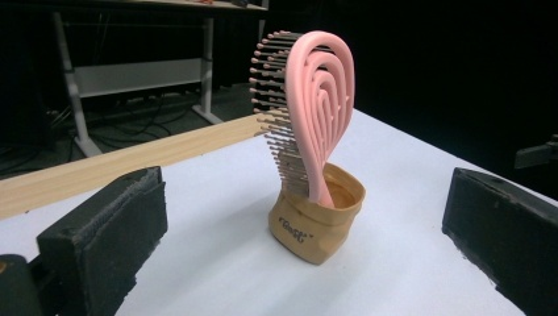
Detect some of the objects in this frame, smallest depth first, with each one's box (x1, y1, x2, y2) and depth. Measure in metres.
- brown cup: [268, 163, 366, 265], 0.259 m
- white metal desk frame: [53, 12, 222, 157], 1.788 m

